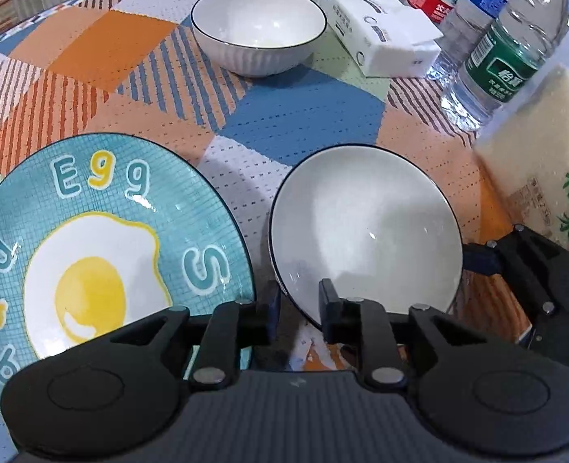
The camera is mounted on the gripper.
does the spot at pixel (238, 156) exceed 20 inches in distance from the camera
No.
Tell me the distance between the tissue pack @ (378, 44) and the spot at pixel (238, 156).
It comes to 6.7 inches.
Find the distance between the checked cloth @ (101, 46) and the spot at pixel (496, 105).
My estimate is 16.7 inches.
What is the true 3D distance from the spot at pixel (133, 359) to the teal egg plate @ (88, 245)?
Straight line: 5.2 inches.
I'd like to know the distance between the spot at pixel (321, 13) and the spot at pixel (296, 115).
Approximately 4.1 inches.
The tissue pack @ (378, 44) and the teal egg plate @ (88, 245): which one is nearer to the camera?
The teal egg plate is closer to the camera.
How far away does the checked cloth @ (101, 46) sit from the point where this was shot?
Estimated at 9.7 inches.
